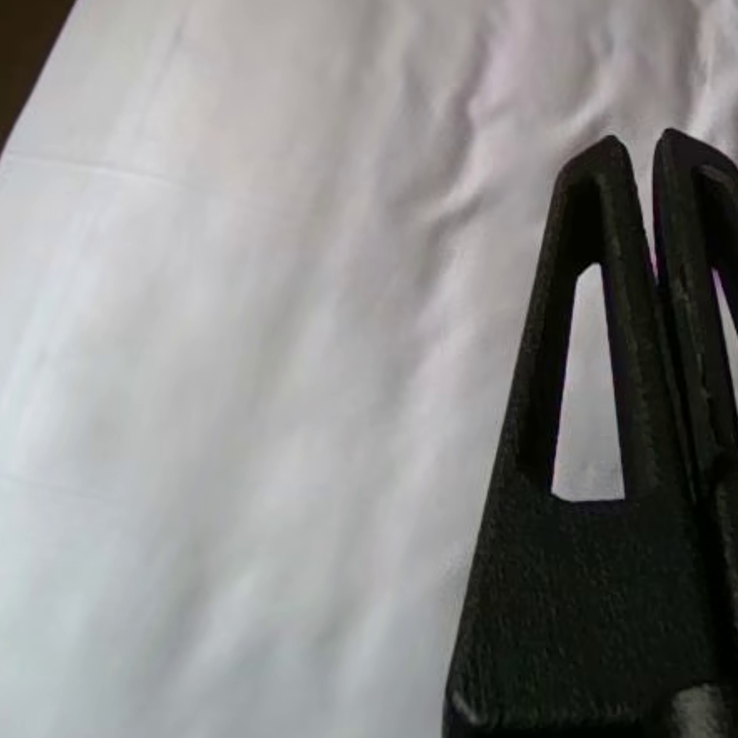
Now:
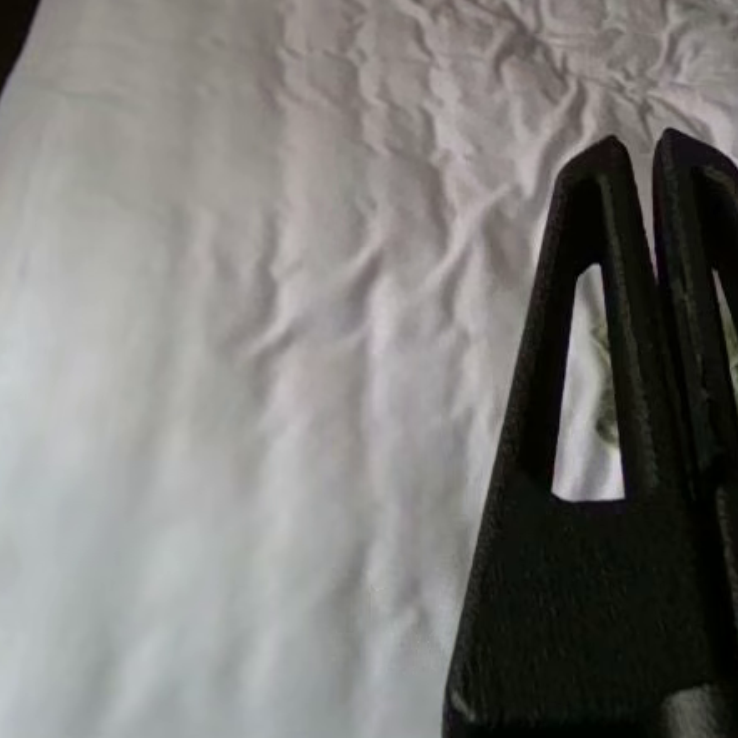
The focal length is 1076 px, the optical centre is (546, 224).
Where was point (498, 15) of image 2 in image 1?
out of view
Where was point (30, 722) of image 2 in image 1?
[105, 646]
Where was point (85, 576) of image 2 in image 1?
[190, 475]
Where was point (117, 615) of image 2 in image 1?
[218, 534]
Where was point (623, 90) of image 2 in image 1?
out of view
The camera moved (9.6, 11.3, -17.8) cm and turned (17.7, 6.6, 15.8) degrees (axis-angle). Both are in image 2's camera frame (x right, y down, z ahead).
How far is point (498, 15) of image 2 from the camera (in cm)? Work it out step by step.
Same point in image 1: out of view, so can't triangulate
Estimated depth ≈ 106.7 cm
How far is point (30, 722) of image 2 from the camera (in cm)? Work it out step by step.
Same point in image 1: (105, 646)
Lens distortion: small
With the camera's turn undone = (105, 646) rotated by (-17.7, -6.6, -15.8) degrees = (59, 1306)
Disparity in y = 1306 - 722 = 584 px
Pixels from centre = 1306 - 224 = 1082 px
Depth = (focal length × move down - pixels from centre × move ahead) / disparity = (1076 × 11.3 - 1082 × (-17.8)) / 584 = (12158.8 - (-19259.6)) / 584 = 31418.4 / 584 = 53.8 cm
